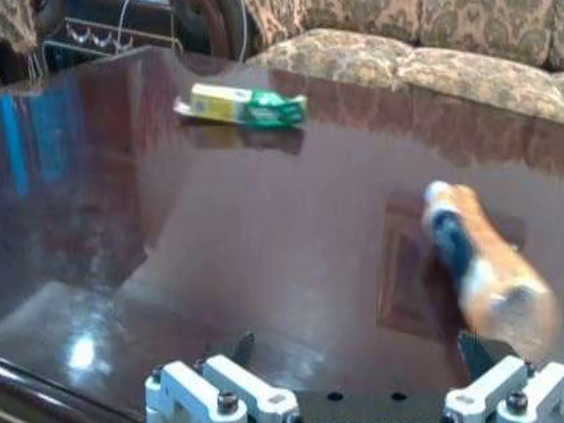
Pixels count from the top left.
Question: Give me the direct distance from point 461,9 to point 7,283. In mm, please. Reply in plain English.
Answer: 1796mm or so.

Question: Tell me the distance from the viewpoint to point 425,360. In mm, please. Reply in plain English.
Answer: Somewhere near 365mm.

Question: Depth ordering question: point 219,167 in front of point 530,234 relative to the camera?
Answer: Nope

Question: does point 461,9 exceed 4100mm in distance from the camera
Answer: Nope

Question: For this image, determine the depth of point 512,90. In mm, please. Reply in plain English.
Answer: Depth: 1264mm.

Question: Quick one: depth of point 7,283 in mm? Reply in plain English.
Answer: Looks like 443mm.

Question: how far apart point 530,234 and point 512,90
In mm, please. Reply in plain English.
Answer: About 893mm.

